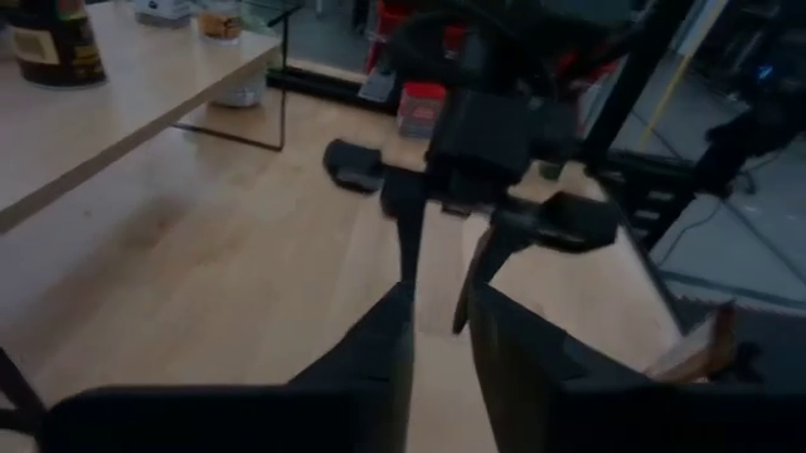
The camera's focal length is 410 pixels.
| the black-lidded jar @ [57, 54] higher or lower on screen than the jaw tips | Higher. |
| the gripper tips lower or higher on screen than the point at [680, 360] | Higher. |
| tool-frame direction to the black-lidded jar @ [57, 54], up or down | Up. |
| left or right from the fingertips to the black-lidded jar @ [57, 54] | Left. |
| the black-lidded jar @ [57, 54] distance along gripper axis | 20 cm. |
